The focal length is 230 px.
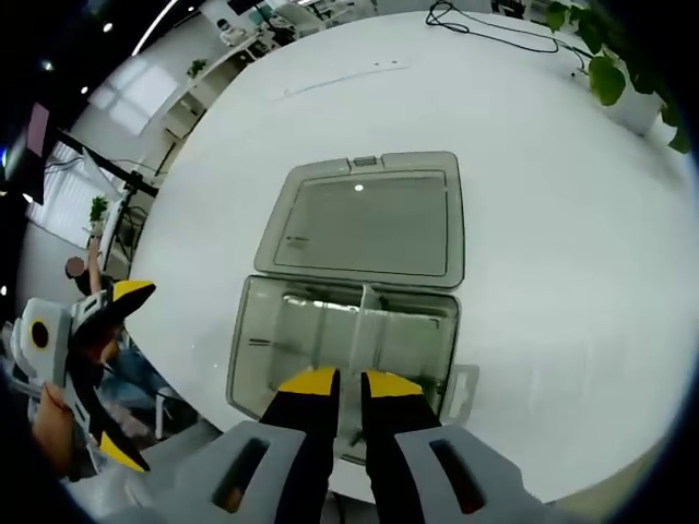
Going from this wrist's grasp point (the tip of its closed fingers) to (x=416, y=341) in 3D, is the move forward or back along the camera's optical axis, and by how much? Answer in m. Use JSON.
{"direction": "forward", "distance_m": 0.033}

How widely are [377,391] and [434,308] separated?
0.303ft

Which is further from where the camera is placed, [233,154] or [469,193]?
[233,154]

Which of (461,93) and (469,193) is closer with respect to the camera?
(469,193)

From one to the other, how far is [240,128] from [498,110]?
47.1 centimetres

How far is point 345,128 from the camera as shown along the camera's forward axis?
259 mm

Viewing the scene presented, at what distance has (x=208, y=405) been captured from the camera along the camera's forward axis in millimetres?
213

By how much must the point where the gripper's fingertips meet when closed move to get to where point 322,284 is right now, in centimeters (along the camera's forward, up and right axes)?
(3.4, 5.0, -2.3)

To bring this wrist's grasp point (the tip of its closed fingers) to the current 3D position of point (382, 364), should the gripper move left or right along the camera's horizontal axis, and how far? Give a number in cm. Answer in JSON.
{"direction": "right", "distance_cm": 2.0}

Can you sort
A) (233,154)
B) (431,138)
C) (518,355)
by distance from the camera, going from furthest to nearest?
(233,154) → (431,138) → (518,355)

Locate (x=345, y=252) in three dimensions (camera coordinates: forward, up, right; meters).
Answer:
(0.174, 0.011, -0.004)

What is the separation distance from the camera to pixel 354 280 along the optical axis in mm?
147

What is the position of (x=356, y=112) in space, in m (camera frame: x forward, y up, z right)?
(0.263, 0.209, 0.008)

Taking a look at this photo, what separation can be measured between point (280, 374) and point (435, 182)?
0.703ft

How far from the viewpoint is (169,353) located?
269mm

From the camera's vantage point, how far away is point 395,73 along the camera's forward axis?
270 mm

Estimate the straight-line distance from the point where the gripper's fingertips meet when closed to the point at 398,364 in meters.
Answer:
0.047

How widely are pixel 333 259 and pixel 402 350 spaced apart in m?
0.086

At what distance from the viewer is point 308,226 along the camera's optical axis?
0.195 meters

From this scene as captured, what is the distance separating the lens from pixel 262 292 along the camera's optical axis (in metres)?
0.186

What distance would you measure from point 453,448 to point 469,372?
6.8 centimetres

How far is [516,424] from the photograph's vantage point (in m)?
0.109

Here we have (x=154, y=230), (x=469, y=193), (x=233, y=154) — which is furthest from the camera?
(x=154, y=230)

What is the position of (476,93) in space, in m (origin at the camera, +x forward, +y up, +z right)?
(0.206, 0.231, 0.167)

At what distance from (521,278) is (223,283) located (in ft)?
1.015

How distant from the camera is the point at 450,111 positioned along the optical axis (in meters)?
0.210

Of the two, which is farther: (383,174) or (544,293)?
(383,174)
